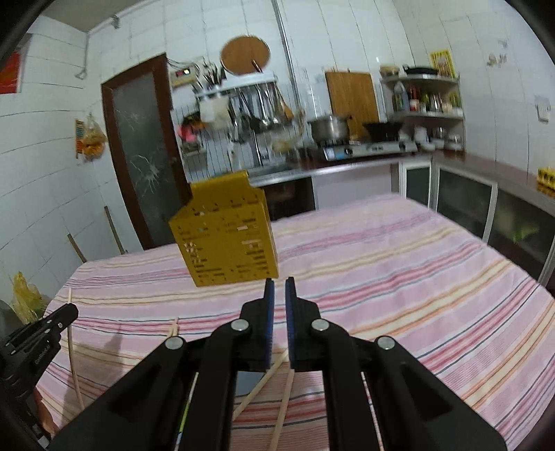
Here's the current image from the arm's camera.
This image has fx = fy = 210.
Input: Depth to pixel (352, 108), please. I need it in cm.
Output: ~144.9 centimeters
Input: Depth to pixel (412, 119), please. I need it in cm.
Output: ~145.9 centimeters
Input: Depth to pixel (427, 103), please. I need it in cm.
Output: ~123.1 centimeters
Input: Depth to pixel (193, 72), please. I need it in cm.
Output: ~117.0 centimeters
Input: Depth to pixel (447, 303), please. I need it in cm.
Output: ~19.6 centimeters
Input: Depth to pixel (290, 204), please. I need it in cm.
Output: ~126.2 centimeters
